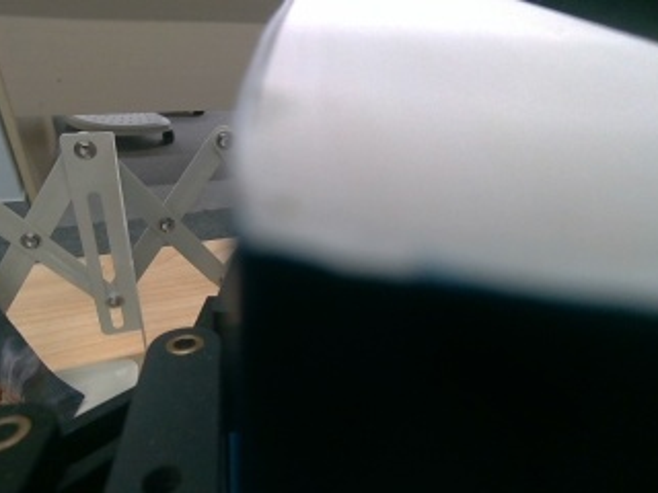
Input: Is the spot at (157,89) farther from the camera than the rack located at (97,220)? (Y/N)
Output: Y
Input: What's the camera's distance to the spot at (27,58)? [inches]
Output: Roughly 44.2 in from the viewpoint.
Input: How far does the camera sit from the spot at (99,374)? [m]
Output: 0.273 m, roughly.
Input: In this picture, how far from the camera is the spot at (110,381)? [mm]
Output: 270 mm from the camera.
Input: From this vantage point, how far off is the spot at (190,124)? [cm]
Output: Approximately 204.8 cm.
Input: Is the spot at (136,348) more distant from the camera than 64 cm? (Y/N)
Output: N
